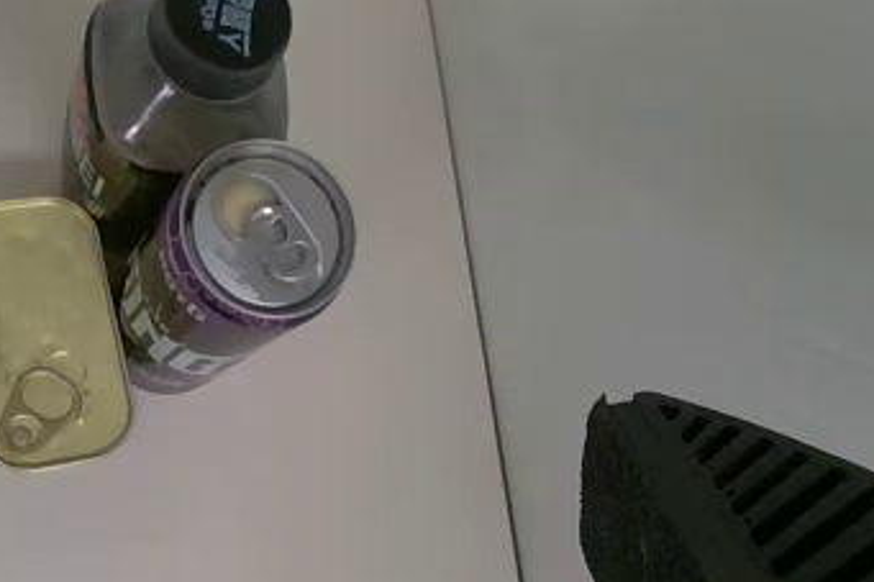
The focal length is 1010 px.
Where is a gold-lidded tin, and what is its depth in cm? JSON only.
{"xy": [24, 260], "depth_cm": 37.0}
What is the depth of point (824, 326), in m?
0.308
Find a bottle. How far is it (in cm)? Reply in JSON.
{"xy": [178, 80], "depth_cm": 29.7}
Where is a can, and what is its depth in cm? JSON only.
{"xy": [247, 255], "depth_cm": 29.4}
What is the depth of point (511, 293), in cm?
46.8
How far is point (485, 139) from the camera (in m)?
0.476
